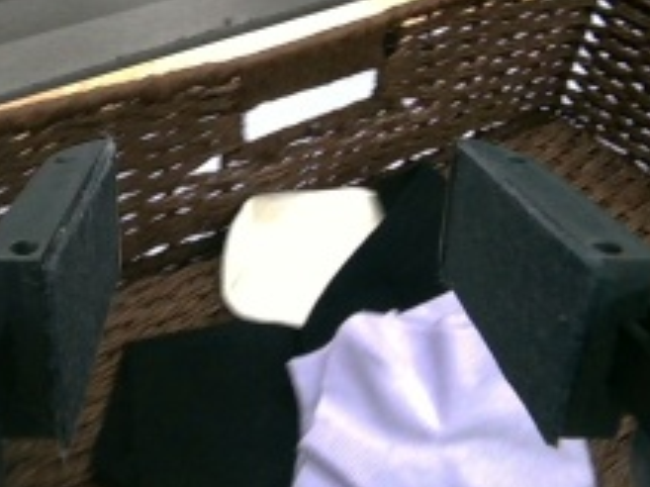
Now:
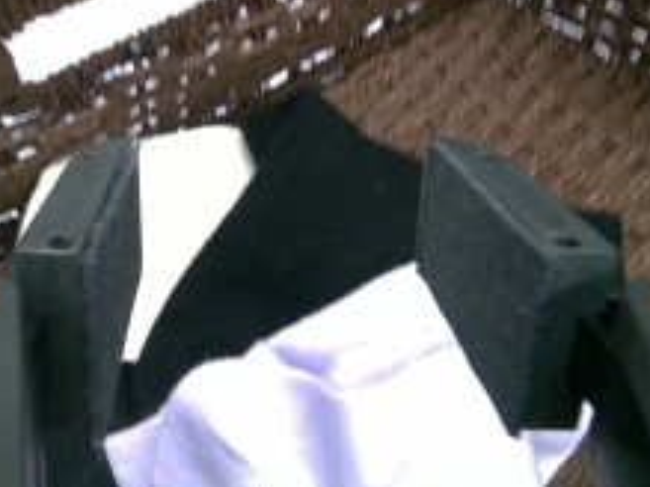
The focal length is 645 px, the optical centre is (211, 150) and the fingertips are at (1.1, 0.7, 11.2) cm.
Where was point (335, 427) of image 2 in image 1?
[443, 355]
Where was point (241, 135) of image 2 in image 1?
[375, 193]
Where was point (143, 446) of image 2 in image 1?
[316, 363]
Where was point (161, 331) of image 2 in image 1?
[322, 306]
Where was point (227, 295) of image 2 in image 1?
[366, 287]
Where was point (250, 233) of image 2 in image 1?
[383, 250]
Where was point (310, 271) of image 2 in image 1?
[422, 277]
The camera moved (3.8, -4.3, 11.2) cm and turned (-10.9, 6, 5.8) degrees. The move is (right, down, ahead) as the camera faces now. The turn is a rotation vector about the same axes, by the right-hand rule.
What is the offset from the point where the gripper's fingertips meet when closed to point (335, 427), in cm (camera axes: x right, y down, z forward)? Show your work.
Match in image 1: (443, 355)
Lens distortion: small
Corrected for the turn = (443, 355) rotated by (10.9, -6, -5.8) degrees = (374, 203)
Parallax in y = 203 − 427 = -224 px
Pixels from centre = 203 − 150 = 53 px
Depth = (focal length × move down − pixels from centre × move ahead) / parallax = (645 × (-4.3) − 53 × 11.2) / (-224) = (-2773.5 − 593.6) / (-224) = -3367.1 / (-224) = 15.0 cm
Right of the camera = (x − centre x) × depth / focal length = (335 − 211) × 15.0 / 645 = 2.9 cm
Down from the camera = (y − centre y) × depth / focal length = (427 − 150) × 15.0 / 645 = 6.4 cm
Offset = (right, down, depth) − fingertips = (2.9, 6.4, 15.0) − (1.1, 0.7, 11.2) = (1.8, 5.7, 3.8) cm
Between the fingers? no
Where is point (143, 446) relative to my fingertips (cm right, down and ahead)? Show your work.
Match in image 1: (316, 363)
Lens distortion: small
Corrected for the turn = (316, 363) rotated by (10.9, -6, -5.8) degrees = (258, 224)
Parallax in y = 224 − 446 = -222 px
Pixels from centre = 224 − 150 = 74 px
Depth = (focal length × move down − pixels from centre × move ahead) / parallax = (645 × (-4.3) − 74 × 11.2) / (-222) = (-2773.5 − 828.8) / (-222) = -3602.3 / (-222) = 16.2 cm
Right of the camera = (x − centre x) × depth / focal length = (143 − 211) × 16.2 / 645 = -1.7 cm
Down from the camera = (y − centre y) × depth / focal length = (446 − 150) × 16.2 / 645 = 7.4 cm
Offset = (right, down, depth) − fingertips = (-1.7, 7.4, 16.2) − (1.1, 0.7, 11.2) = (-2.8, 6.7, 5.0) cm
Between the fingers? no
